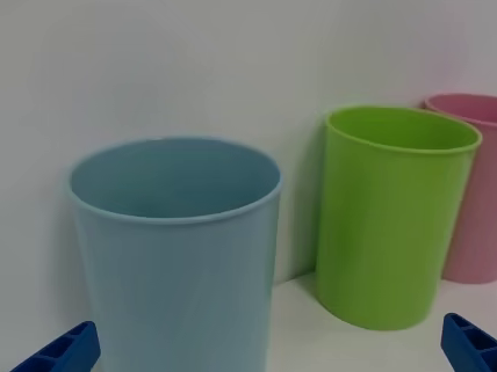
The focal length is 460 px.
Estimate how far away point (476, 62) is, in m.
0.650
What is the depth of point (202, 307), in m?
0.325
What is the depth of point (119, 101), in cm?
39.0
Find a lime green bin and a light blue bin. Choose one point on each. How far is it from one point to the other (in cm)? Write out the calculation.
Lime green bin: pixel (391, 198), depth ≈ 45.1 cm
Light blue bin: pixel (180, 263), depth ≈ 30.2 cm
Gap across the image ≈ 18.3 cm
Depth gap = 45.1 - 30.2 = 14.9 cm
Straight-line distance = √(gap across the image² + depth gap²) = √(18.3² + 14.9²) = 23.6 cm
